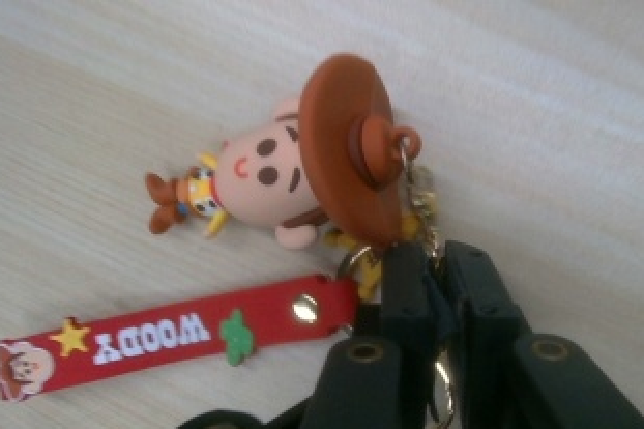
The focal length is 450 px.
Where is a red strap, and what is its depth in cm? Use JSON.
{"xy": [295, 309], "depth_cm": 12.0}
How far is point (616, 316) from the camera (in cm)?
11.3
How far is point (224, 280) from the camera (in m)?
0.130
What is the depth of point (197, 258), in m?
0.131
